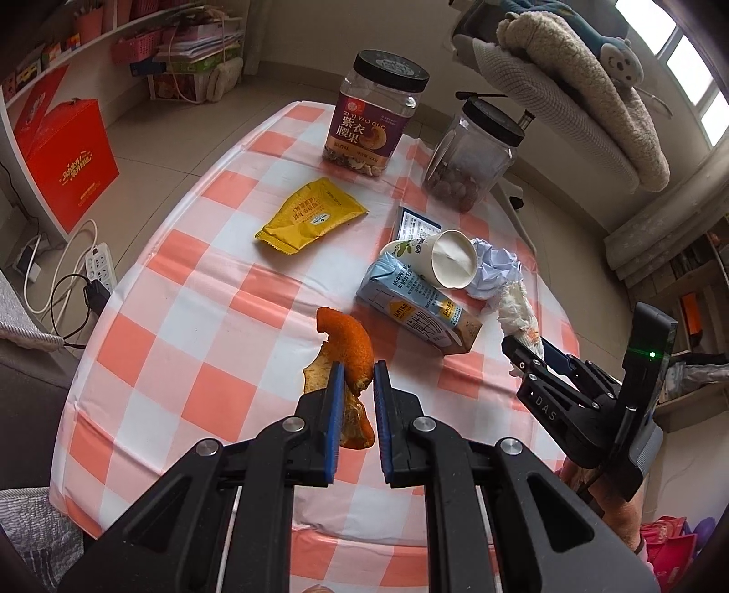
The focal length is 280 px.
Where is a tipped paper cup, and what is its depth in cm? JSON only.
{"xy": [444, 265], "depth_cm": 23.7}
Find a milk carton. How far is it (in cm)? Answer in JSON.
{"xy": [417, 310], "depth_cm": 25.4}
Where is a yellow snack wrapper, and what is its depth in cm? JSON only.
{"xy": [310, 215], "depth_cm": 31.0}
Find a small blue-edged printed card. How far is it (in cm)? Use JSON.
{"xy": [417, 224], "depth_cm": 32.7}
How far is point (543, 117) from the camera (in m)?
0.309
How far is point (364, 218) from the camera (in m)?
0.337
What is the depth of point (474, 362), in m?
0.295
